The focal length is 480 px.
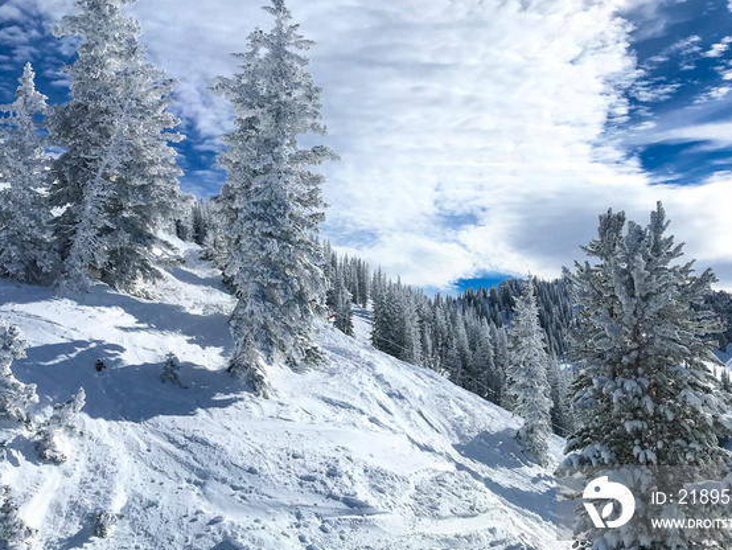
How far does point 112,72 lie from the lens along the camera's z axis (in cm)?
2168

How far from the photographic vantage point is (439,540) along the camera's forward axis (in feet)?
43.2

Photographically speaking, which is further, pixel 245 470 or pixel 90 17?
pixel 90 17

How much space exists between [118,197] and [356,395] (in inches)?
571

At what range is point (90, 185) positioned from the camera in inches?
779

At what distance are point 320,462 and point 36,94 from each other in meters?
17.4

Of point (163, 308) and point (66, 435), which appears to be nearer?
point (66, 435)

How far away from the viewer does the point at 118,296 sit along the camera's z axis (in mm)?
20832

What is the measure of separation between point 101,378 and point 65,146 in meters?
11.8

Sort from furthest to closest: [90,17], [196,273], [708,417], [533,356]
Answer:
[533,356] > [196,273] > [90,17] > [708,417]

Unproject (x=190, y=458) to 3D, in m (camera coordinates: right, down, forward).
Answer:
(-4.83, 5.04, 13.20)

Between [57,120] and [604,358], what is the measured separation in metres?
23.1

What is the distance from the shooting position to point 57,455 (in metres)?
11.1

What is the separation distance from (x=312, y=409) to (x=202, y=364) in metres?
4.69

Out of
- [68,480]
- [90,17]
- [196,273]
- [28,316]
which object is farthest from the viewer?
[196,273]

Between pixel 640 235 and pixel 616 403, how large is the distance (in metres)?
5.14

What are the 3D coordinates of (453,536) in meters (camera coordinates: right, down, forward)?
(2.42, 7.24, 13.62)

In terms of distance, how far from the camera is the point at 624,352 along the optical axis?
13.9 m

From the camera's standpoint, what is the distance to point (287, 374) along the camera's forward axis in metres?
22.6

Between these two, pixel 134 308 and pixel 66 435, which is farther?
pixel 134 308

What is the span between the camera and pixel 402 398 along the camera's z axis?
102 ft

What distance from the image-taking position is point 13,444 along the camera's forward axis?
35.5ft

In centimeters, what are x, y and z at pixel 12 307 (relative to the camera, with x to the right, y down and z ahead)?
(-1221, 112, 1626)
